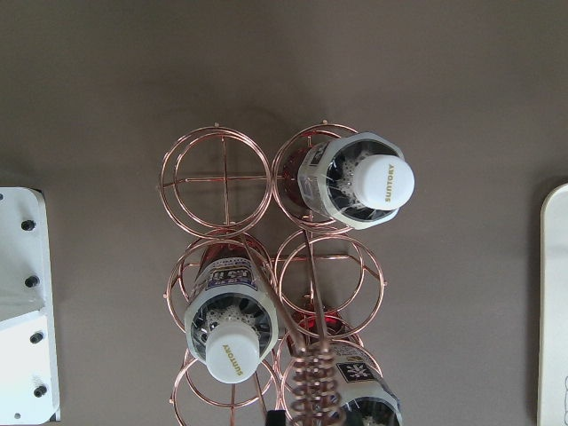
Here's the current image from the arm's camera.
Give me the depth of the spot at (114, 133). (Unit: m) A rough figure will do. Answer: approx. 0.43 metres
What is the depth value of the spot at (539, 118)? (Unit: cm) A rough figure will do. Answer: approx. 43 centimetres
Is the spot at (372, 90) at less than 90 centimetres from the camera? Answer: yes
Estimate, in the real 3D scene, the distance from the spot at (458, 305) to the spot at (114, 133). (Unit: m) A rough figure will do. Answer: approx. 0.41 metres
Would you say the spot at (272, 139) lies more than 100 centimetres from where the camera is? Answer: no
